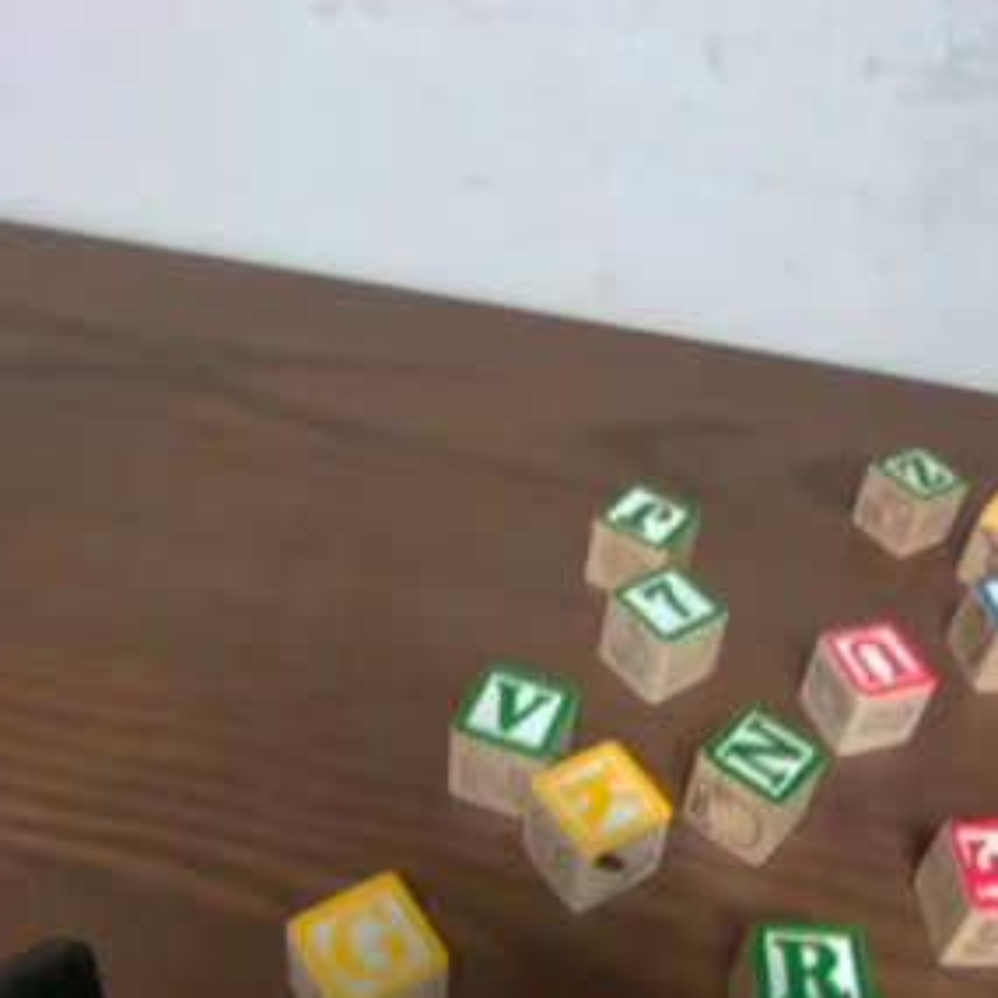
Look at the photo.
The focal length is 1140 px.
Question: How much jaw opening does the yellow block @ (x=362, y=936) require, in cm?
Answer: approx. 2.9 centimetres

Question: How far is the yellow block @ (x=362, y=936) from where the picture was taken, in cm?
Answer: approx. 27.8 centimetres

